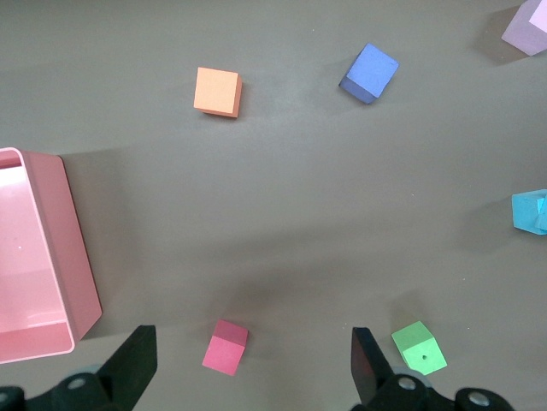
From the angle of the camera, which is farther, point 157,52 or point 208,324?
point 208,324

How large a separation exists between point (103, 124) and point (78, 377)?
1.805ft

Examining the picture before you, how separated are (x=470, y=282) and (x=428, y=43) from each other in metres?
0.424

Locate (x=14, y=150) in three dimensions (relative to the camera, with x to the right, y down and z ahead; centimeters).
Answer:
(-36.9, -8.3, 46.2)

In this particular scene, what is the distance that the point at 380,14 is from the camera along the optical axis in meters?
0.536

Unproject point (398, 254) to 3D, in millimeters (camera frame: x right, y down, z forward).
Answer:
(220, 82, 594)

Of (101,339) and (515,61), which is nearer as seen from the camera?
(515,61)

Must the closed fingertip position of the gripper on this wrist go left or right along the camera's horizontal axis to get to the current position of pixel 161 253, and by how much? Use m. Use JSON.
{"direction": "left", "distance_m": 0.196}

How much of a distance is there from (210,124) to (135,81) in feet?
0.472

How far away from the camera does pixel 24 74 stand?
0.552 m

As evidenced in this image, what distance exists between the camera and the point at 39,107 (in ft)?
1.834

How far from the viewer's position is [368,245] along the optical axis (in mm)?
592

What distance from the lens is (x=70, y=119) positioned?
0.562m

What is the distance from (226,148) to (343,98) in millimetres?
213

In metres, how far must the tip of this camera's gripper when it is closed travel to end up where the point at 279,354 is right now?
0.507

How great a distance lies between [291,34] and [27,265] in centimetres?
61.6

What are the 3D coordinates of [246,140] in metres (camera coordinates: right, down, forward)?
(-0.051, -0.117, 0.567)

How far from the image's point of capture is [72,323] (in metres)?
0.513

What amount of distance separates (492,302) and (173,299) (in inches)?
23.25

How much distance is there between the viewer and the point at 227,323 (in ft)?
2.013

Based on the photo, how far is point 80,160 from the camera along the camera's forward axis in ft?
1.878

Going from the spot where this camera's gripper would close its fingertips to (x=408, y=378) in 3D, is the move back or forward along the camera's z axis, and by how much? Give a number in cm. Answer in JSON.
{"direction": "back", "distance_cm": 5.2}

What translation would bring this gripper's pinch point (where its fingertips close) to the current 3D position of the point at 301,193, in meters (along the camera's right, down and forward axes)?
(0.054, -0.089, 0.415)

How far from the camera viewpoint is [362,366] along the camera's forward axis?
0.430ft

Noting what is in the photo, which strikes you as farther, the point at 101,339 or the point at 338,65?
the point at 101,339
